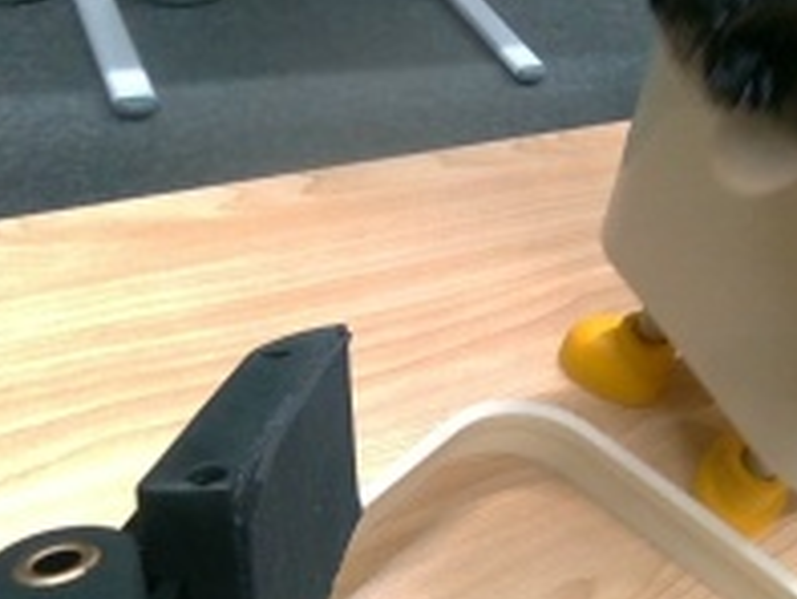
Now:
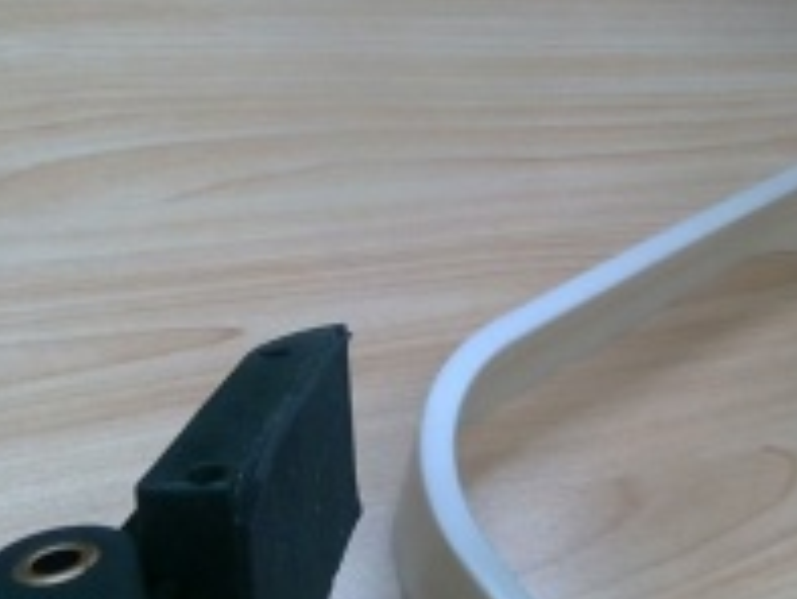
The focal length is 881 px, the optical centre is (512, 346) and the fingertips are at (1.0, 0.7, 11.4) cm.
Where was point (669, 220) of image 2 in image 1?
[382, 452]
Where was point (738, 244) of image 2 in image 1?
[429, 464]
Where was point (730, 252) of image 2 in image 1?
[423, 470]
